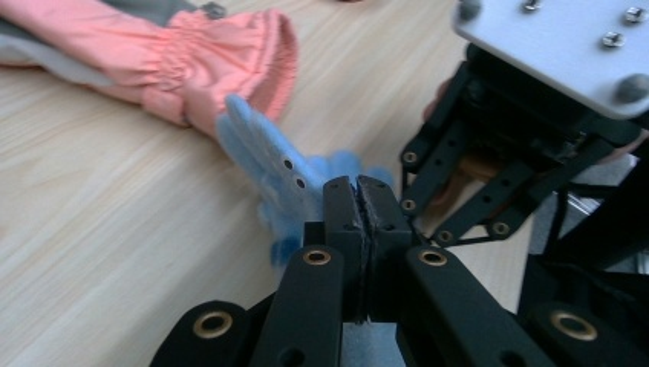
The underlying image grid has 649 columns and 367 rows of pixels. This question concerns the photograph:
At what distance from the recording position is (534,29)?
3.69 inches

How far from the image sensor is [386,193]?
0.098m

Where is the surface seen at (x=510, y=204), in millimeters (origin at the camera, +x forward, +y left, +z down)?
(139, -78, 9)

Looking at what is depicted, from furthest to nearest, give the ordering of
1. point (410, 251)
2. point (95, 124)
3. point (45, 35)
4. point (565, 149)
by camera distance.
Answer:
point (95, 124) → point (45, 35) → point (565, 149) → point (410, 251)

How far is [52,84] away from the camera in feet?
0.620

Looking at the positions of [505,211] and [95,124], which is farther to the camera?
[95,124]

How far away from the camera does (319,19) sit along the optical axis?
300 mm

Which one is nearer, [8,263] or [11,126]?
[8,263]

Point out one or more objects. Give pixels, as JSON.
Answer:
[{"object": "blue fabric", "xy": [286, 179]}]

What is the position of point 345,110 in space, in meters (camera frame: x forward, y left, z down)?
(0.244, -0.015, -0.054)

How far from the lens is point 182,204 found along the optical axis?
174mm

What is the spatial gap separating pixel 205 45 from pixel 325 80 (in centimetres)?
10.3

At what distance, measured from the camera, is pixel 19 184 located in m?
0.157

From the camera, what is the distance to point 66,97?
18.7 cm

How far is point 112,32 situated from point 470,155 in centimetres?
18.6

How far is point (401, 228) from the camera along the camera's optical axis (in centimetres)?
8.0

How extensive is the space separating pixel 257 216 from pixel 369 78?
157 mm

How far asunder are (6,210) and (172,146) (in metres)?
0.077
